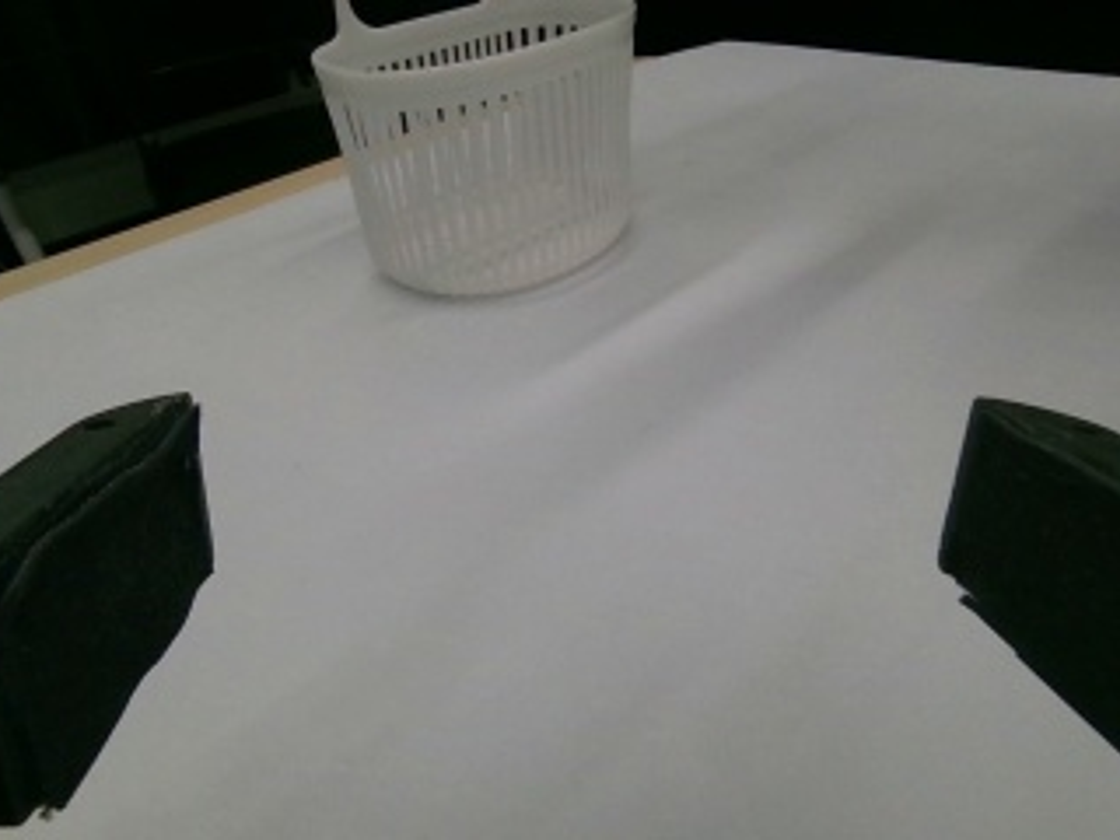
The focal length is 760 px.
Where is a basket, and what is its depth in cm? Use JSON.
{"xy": [481, 159], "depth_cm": 28.9}
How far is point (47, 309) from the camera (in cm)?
35.6
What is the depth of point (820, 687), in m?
0.168
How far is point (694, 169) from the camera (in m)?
0.434
